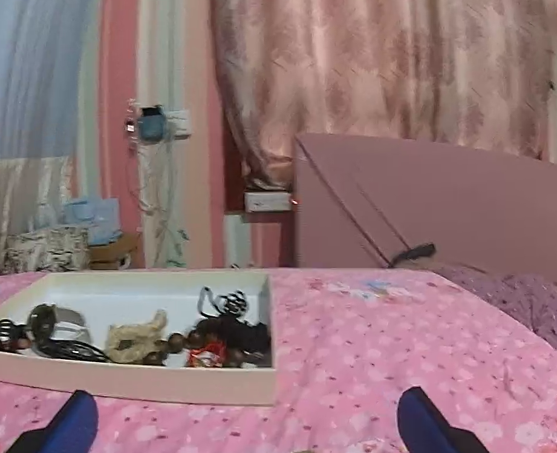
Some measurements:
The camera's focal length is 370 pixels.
depth to the spot at pixel <427, 255> (meters): 1.19
the spot at pixel <427, 255> / the spot at pixel <501, 145> distance (meters): 0.62
true distance the spot at pixel <147, 222> to the spot at pixel <378, 382> (meters): 1.12
the spot at pixel <374, 116> depth value (meters): 1.25
dist the spot at pixel <369, 241> to the spot at pixel <244, 249> (meters): 0.43
